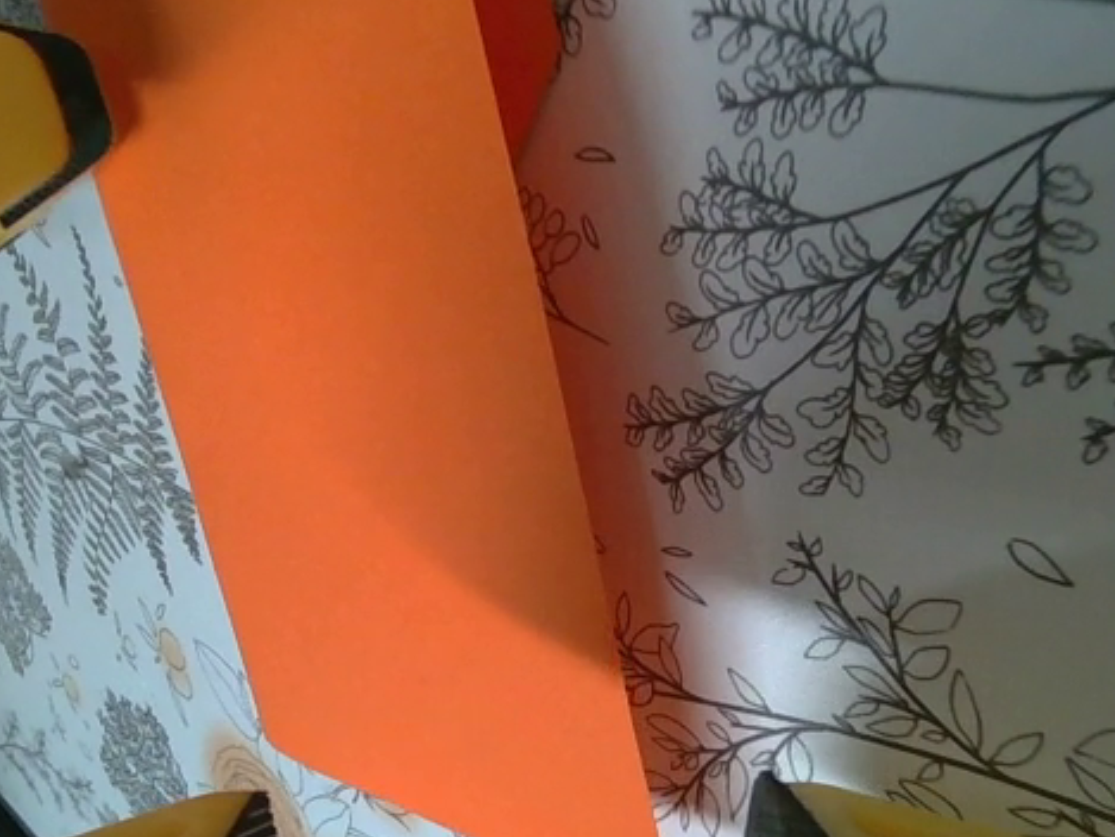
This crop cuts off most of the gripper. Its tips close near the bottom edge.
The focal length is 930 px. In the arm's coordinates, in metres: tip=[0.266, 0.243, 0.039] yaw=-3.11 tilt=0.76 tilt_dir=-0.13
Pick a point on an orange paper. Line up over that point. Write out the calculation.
Orange paper: pixel (305, 184)
Where the gripper would land: (640, 735)
Gap right in the image ≈ -0.049 m
Gap up in the image ≈ 0.062 m
Image right, in the arm's axes = (cos(yaw), sin(yaw)) = (cos(-3.11), sin(-3.11)) = (-1.000, -0.032)
Image up, in the arm's axes = (-sin(yaw), cos(yaw)) = (0.032, -1.000)
Move = gap right × image right + gap up × image up = -0.049 × (-1.000, -0.032) + 0.062 × (0.032, -1.000) = (0.051, -0.060) m
Target = tip + move = (0.266, 0.243) + (0.051, -0.060) = (0.317, 0.183) m
Distance to move = √(0.051² + (-0.060)²) = 0.079 m
Lined up already (within 0.02 m)? 0.079 ≥ 0.02, so no
